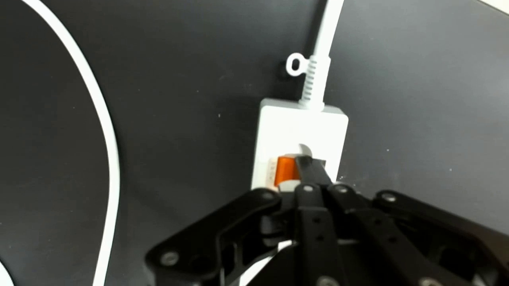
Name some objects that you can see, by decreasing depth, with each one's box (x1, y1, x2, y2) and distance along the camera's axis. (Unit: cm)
white cable: [22, 0, 120, 286]; 20.3 cm
white cable: [286, 0, 344, 111]; 16.9 cm
white power strip: [251, 99, 348, 190]; 16.8 cm

